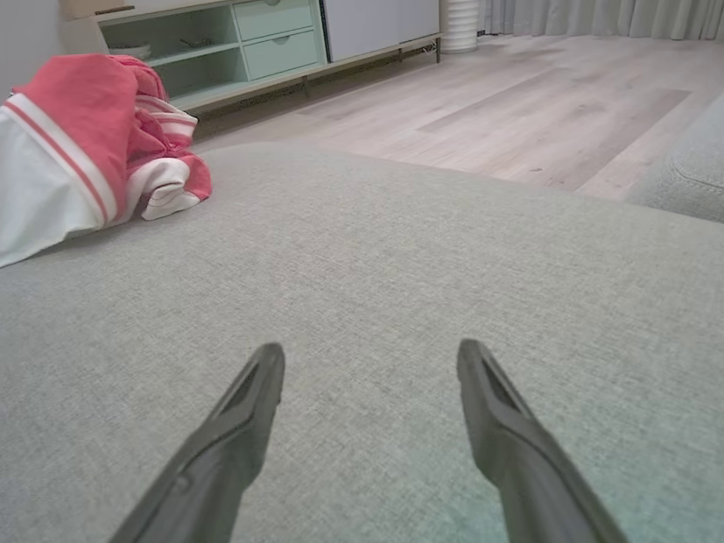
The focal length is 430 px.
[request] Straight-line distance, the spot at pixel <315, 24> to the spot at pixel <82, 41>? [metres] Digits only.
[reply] 0.99
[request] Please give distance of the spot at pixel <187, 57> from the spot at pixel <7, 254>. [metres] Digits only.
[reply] 1.81
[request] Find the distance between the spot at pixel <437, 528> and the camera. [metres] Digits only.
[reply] 0.10
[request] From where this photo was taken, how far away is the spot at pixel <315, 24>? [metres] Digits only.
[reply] 2.14
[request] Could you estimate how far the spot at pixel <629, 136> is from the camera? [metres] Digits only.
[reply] 1.42
